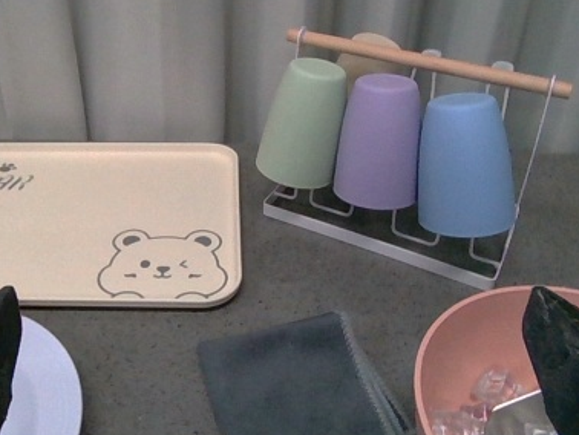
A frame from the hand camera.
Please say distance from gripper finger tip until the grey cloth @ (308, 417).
My estimate: 0.354 m.
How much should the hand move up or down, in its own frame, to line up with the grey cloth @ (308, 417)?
It's 0.287 m down.
